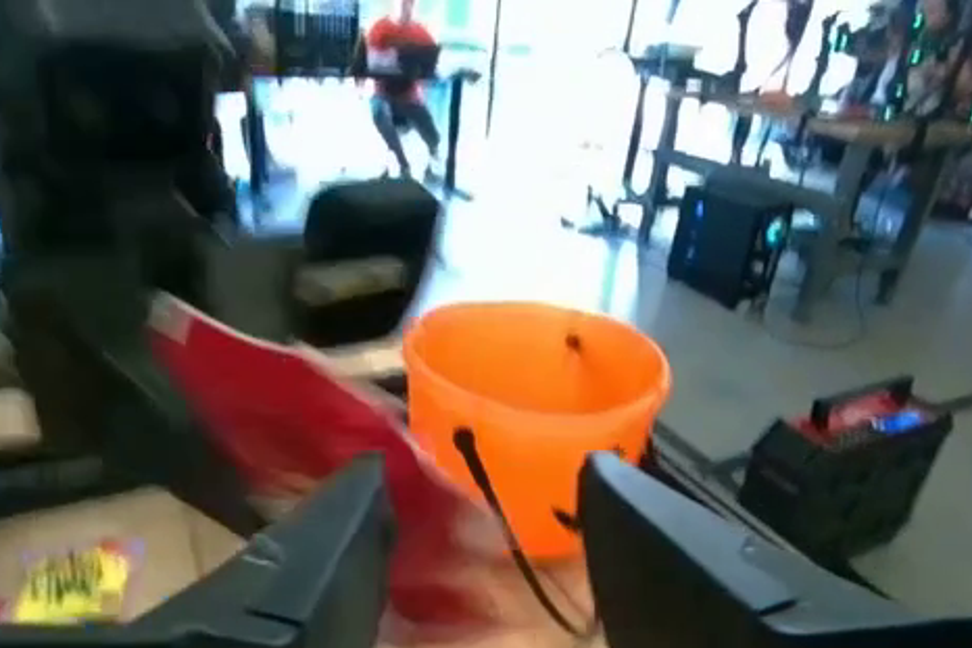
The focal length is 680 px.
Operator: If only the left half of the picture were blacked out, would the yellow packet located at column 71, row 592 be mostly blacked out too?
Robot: yes
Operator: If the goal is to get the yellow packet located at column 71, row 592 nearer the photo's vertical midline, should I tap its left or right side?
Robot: left
